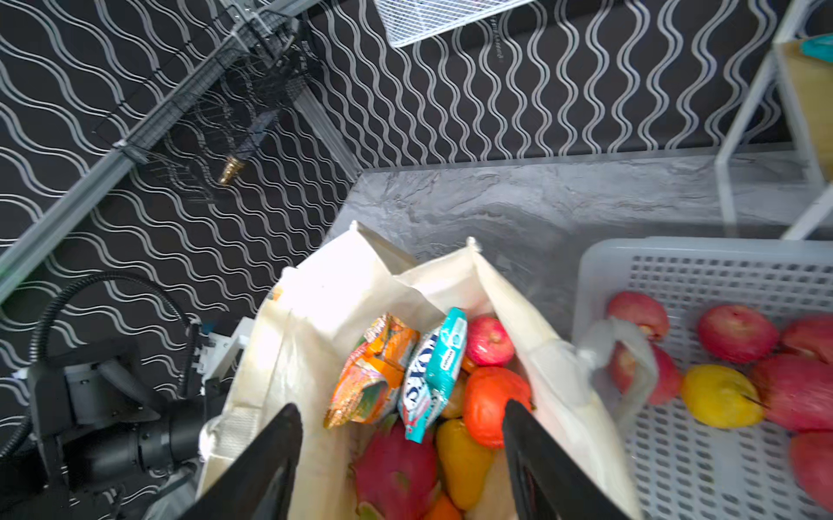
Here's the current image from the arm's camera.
**From the camera's view, does the gripper sit left or right of the pear?**
Left

**Is the gripper to the left or right of the apple in the image?**
Left

**Does the apple need to move down or up in the image so that it reaches the dragon fruit at [392, 473]?**
Down

**Direction in the image for moving the apple to the pear? Answer up or down.**
Down

